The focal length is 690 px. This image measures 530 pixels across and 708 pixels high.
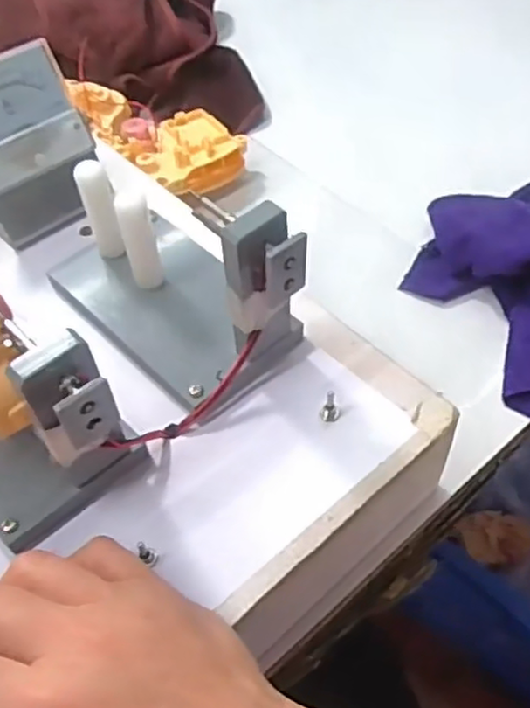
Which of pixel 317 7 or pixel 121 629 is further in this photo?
pixel 317 7

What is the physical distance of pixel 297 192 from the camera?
20.34 inches

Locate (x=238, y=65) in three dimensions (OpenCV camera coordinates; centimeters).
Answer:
(-2.0, -22.6, 58.1)

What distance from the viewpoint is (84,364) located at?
0.25m

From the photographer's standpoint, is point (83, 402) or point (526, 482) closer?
point (83, 402)

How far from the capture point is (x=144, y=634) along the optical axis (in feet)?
0.73

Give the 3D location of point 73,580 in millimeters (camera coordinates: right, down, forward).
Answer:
(-67, 80, 241)

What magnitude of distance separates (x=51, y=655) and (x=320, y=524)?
4.58 inches

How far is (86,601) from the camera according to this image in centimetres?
23.3

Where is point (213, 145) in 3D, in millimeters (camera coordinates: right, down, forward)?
(-35, -142, 502)

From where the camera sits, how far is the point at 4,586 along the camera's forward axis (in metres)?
0.23

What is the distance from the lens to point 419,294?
1.478 ft

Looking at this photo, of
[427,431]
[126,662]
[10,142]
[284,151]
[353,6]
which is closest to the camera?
[126,662]

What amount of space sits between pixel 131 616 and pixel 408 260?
0.32 m

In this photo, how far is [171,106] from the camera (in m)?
0.55

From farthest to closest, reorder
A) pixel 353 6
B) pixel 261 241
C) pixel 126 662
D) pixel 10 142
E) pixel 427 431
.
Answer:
pixel 353 6, pixel 10 142, pixel 427 431, pixel 261 241, pixel 126 662

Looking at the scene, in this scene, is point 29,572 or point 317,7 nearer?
point 29,572

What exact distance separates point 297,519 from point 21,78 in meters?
0.26

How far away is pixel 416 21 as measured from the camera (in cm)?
65.5

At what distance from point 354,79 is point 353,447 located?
40.7 centimetres

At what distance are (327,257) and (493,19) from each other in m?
0.35

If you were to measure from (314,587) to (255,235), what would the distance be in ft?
0.51

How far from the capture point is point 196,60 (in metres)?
0.58
